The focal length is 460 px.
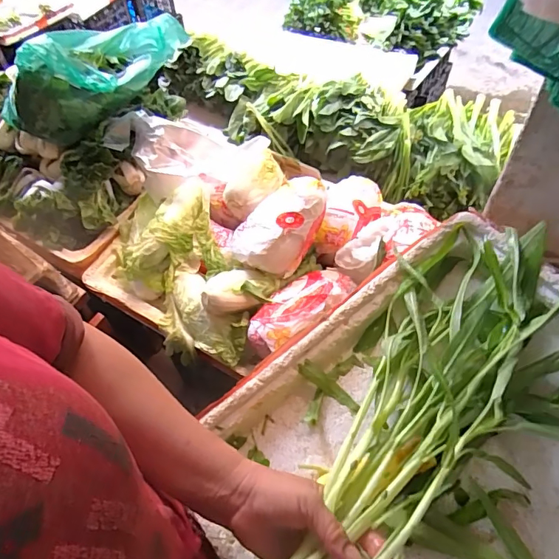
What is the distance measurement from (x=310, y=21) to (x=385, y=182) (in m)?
1.079

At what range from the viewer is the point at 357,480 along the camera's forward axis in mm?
402

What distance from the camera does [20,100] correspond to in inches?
30.83

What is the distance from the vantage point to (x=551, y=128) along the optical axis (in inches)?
19.94

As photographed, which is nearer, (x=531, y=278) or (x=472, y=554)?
(x=472, y=554)

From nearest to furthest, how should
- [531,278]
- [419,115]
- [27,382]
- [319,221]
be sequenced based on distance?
1. [27,382]
2. [531,278]
3. [319,221]
4. [419,115]

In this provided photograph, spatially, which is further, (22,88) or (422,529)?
(22,88)

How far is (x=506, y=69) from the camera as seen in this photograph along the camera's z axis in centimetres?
249.0

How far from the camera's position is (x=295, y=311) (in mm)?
694

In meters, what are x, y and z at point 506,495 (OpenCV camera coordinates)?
(0.211, 0.201, 0.451)

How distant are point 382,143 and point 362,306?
2.081 ft

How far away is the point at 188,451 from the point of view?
380 mm

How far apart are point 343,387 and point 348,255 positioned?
313 mm

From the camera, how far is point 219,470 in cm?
37.9

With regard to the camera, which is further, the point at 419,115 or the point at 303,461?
the point at 419,115

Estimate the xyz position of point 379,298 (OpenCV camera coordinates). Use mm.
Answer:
(112, 21, 529)

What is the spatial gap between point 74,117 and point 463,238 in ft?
2.238

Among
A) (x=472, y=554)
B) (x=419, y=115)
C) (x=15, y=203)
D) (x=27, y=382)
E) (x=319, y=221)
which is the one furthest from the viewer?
(x=419, y=115)

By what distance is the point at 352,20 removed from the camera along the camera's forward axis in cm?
186.0

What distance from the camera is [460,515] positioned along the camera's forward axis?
1.452 feet

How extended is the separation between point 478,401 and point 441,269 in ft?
0.513

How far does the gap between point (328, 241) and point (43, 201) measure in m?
0.551

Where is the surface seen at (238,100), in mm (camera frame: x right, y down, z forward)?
(-112, -492, 1255)
